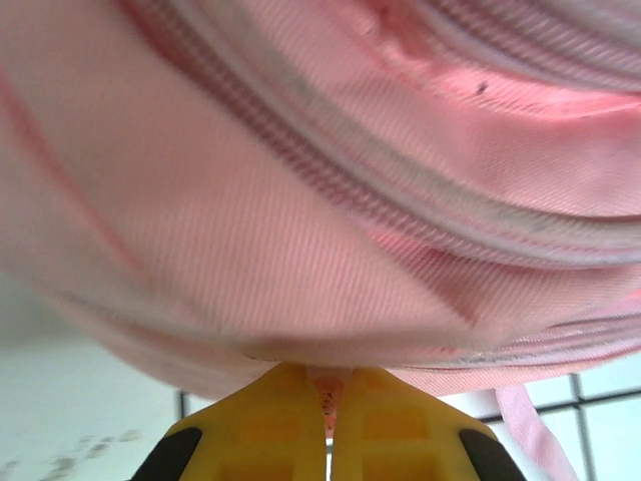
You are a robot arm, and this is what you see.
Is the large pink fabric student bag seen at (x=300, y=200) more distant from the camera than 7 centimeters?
yes
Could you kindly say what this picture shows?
It shows a close-up of a pink fabric bag with zippers, with a yellow two-fingered gripper at its lower edge.
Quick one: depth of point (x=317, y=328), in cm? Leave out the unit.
9.4
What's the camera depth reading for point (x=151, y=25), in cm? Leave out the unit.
9.9
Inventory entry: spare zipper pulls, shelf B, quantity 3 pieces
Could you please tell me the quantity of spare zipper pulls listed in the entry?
3 pieces
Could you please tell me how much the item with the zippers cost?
I'm sorry, but the price can't be determined from the photo.
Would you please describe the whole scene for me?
A pink fabric bag with several curved zippers fills most of the view, seen from very close up. The yellow fingers of a gripper reach in from the bottom edge, right up against the fabric. Behind them is a pale surface with dark lines, and a thin pink strap hangs at the lower right.
